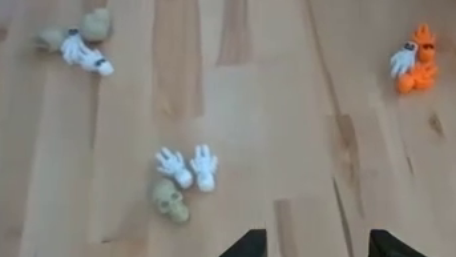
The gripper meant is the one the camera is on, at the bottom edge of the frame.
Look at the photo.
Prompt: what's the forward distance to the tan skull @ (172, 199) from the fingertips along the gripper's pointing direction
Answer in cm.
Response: It's 17 cm.

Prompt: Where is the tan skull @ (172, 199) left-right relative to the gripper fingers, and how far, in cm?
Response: 9 cm left.

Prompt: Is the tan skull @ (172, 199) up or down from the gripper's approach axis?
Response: You'd move down.

